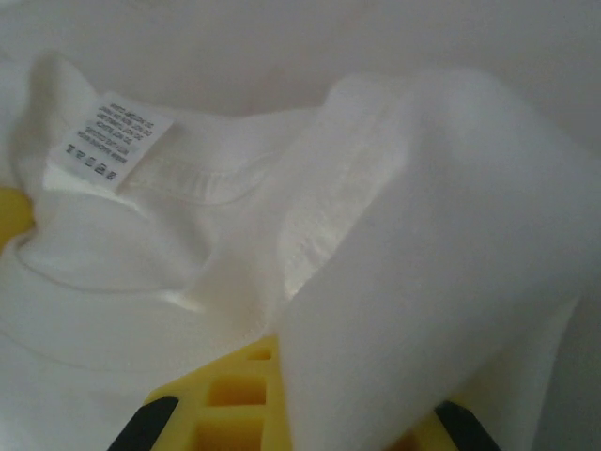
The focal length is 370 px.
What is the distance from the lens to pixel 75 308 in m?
0.117

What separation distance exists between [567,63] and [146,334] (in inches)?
5.65

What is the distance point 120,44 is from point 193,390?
252mm

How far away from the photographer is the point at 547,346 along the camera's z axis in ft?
0.279

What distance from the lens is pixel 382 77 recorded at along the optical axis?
5.12 inches

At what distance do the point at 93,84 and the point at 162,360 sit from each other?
0.736ft

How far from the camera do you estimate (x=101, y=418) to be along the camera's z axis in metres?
0.105

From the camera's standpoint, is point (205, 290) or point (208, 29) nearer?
point (205, 290)

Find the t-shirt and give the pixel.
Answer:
[441,236]

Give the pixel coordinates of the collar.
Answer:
[202,179]

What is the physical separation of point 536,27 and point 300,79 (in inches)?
3.26

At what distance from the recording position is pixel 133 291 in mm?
116

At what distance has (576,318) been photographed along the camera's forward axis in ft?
0.286

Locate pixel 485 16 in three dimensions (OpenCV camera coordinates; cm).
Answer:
(6.0, -6.7, 11.7)

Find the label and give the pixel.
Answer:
[108,141]

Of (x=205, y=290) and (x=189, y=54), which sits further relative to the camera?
(x=189, y=54)

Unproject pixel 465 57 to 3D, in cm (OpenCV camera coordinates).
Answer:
(5.3, -5.4, 11.7)

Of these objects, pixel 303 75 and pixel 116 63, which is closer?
pixel 303 75

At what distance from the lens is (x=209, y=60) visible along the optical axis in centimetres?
18.8

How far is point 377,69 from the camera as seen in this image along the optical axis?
0.133m
